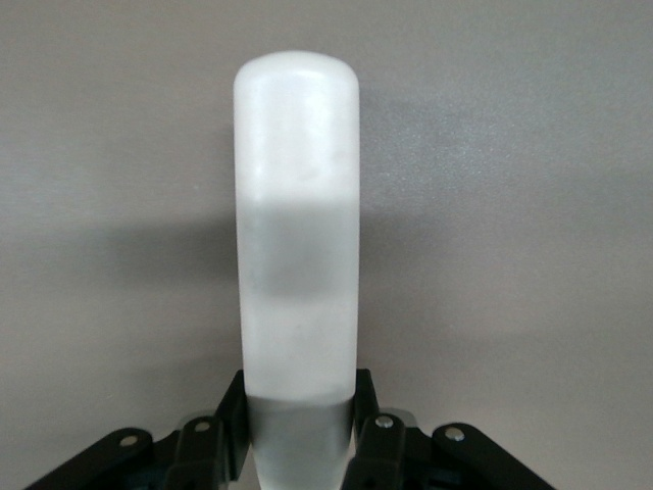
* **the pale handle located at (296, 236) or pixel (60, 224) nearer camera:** pale handle located at (296, 236)
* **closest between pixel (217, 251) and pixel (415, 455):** pixel (415, 455)
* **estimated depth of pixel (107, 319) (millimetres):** 176
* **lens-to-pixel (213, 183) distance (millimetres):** 165
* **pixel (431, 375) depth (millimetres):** 172
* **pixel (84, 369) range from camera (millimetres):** 180
